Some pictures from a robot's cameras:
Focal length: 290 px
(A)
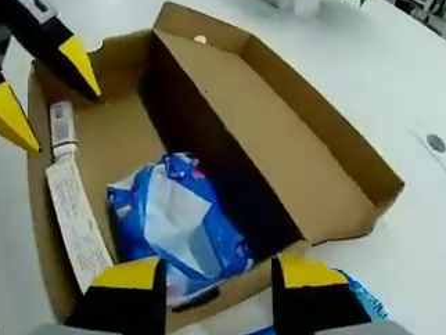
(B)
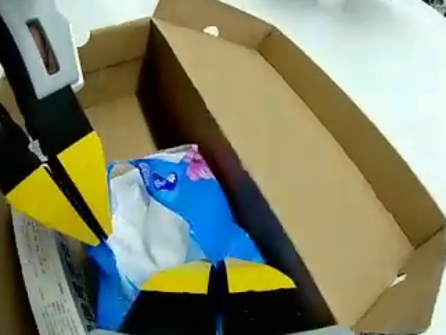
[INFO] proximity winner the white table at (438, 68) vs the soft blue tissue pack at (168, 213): the soft blue tissue pack
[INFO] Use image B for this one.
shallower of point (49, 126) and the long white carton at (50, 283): point (49, 126)
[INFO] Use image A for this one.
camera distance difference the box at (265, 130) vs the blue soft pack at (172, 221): 57 millimetres
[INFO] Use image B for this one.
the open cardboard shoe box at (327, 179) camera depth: 204 millimetres
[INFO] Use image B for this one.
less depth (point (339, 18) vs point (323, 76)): point (323, 76)
